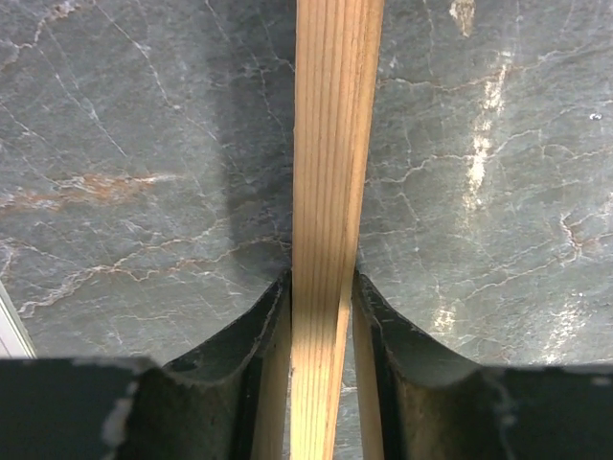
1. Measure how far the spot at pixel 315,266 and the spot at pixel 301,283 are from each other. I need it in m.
0.008 metres.
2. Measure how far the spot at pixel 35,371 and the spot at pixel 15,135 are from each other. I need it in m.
0.116 metres.
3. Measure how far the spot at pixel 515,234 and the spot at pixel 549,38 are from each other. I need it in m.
0.062 metres.
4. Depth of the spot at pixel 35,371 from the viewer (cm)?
3.4 centimetres.
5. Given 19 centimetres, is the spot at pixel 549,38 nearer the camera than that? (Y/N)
Y.
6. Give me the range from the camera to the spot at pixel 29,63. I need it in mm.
113 millimetres.
